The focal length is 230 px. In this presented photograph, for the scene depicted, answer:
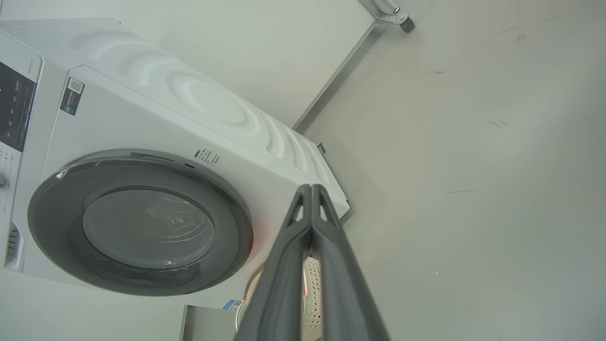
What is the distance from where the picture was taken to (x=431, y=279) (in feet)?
1.552

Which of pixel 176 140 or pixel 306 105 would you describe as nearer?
pixel 176 140

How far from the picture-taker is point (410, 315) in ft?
1.546

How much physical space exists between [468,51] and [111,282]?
115.6cm

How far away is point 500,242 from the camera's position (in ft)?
1.335

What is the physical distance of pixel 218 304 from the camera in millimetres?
792

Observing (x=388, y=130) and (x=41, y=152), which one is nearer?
(x=41, y=152)

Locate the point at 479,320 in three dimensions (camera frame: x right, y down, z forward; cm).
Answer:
(30.3, 22.3, 38.0)

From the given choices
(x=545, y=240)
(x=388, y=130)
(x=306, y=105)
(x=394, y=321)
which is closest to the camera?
(x=545, y=240)

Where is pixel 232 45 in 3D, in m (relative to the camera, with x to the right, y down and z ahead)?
(-0.271, -0.567, 0.897)

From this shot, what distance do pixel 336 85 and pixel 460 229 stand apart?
96.2 centimetres

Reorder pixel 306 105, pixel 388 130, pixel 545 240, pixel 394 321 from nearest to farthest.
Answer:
1. pixel 545 240
2. pixel 394 321
3. pixel 388 130
4. pixel 306 105

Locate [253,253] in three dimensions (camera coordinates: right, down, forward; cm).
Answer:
(-14.4, 18.8, 68.5)

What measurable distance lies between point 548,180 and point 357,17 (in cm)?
90.8

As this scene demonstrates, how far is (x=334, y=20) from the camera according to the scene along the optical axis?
924 mm

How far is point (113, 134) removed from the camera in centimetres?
43.6

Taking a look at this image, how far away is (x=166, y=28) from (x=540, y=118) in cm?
112.5

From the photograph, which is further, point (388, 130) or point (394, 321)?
point (388, 130)

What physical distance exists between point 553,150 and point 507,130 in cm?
9.8

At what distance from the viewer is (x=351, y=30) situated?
96.0 centimetres

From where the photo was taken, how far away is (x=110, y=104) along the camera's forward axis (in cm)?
40.6

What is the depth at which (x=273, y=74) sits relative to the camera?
0.997 meters

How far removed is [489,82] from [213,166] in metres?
0.693
